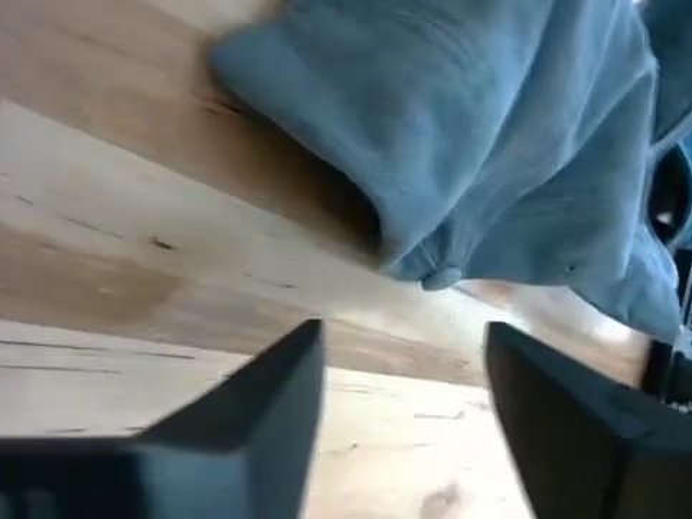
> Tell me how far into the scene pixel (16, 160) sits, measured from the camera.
10.1 centimeters
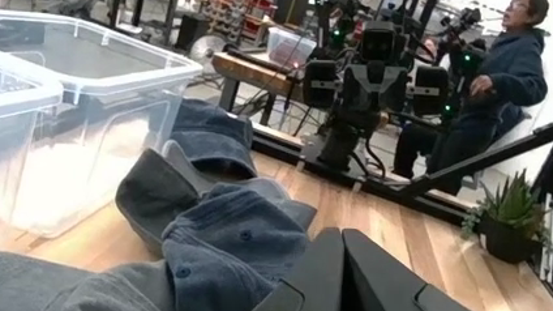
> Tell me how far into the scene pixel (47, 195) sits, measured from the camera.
36.3 centimeters
